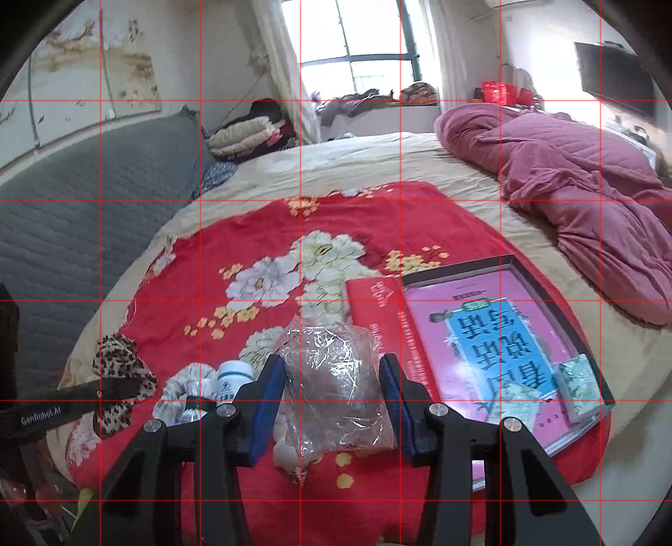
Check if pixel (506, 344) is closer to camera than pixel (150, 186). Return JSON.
{"answer": true}

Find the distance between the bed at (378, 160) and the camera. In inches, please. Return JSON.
{"answer_in": 40.6}

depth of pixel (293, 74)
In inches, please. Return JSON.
{"answer_in": 69.5}

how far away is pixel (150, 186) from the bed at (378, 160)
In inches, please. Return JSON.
{"answer_in": 42.3}

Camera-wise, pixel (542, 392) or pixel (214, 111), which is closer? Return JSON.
{"answer": "pixel (542, 392)"}

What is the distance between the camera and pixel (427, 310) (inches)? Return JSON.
{"answer_in": 13.9}

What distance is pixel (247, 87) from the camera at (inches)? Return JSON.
{"answer_in": 76.5}

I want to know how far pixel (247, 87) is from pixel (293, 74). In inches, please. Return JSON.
{"answer_in": 22.0}

